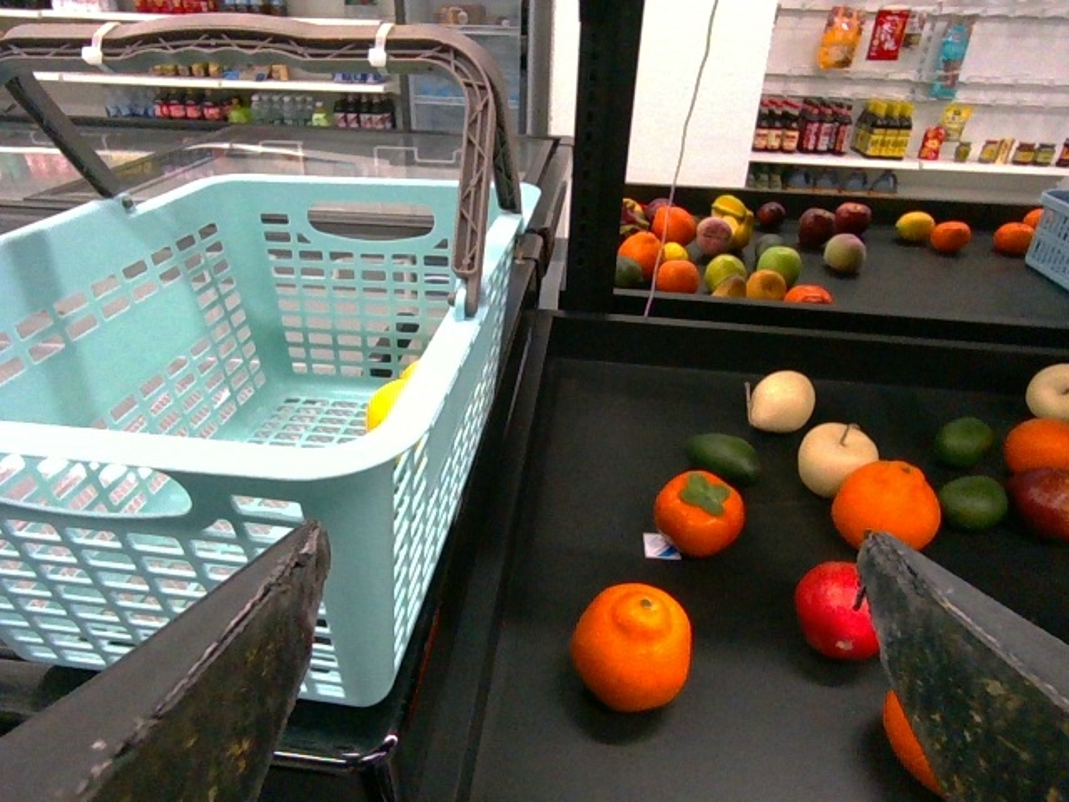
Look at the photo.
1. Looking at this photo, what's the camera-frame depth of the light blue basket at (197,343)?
Approximately 0.504 metres
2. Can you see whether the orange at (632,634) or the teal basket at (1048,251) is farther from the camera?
The teal basket
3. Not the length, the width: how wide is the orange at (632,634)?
Approximately 0.091 metres
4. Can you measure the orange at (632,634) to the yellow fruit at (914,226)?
Approximately 1.466 metres
